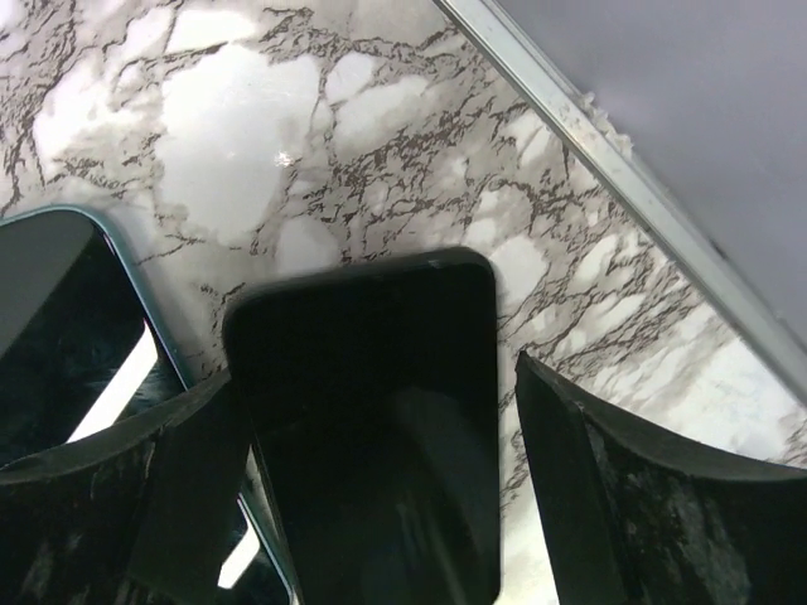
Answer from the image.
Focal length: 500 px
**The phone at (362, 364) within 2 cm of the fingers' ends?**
Yep

